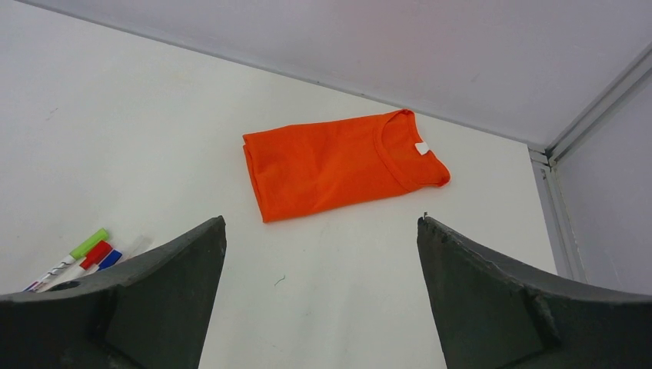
- What's the distance between the gripper's fingertips and the translucent blue pen cap?
[A] 12.9 in
[B] 9.0 in
- [A] 12.9 in
